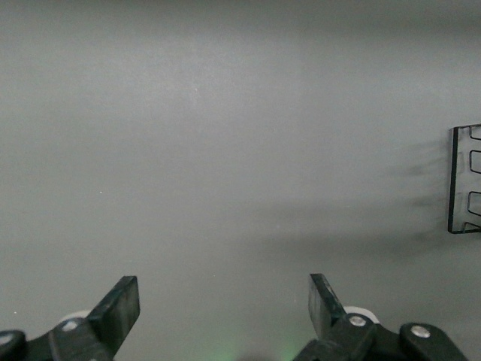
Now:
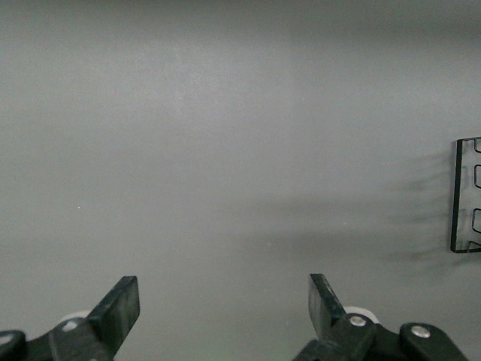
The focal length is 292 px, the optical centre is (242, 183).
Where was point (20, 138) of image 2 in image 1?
[47, 127]
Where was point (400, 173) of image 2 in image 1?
[400, 159]
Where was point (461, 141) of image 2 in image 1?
[457, 129]
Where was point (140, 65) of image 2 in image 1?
[159, 58]
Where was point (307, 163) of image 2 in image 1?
[314, 150]
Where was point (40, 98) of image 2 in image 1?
[65, 90]
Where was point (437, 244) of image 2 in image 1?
[435, 225]
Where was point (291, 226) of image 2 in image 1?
[299, 208]
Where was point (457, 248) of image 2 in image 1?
[454, 229]
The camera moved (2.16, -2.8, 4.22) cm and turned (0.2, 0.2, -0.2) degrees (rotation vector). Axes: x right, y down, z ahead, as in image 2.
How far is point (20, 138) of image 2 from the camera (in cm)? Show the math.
Same point in image 1: (47, 127)
Lens distortion: small
With the camera's turn undone = (47, 127) rotated by (-0.2, -0.2, 0.2) degrees = (46, 127)
Parallax in x = 46 - 20 = 26 px
Pixels from centre = 46 - 242 = -196 px
Depth = (focal length * move right - pixels from centre * move ahead) / parallax = (292 * 2.16 - (-196) * 4.22) / 26 = (630.72 - (-827.12)) / 26 = 1457.84 / 26 = 56.1 cm
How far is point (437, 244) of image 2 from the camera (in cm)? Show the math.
Same point in image 1: (435, 225)
Lens distortion: small
With the camera's turn undone = (435, 225) rotated by (-0.2, -0.2, 0.2) degrees = (433, 227)
Parallax in y = 227 - 244 = -17 px
Pixels from centre = 227 - 183 = 44 px
Depth = (focal length * move down - pixels from centre * move ahead) / parallax = (292 * (-2.8) - 44 * 4.22) / (-17) = (-817.6 - 185.68) / (-17) = -1003.28 / (-17) = 59.0 cm
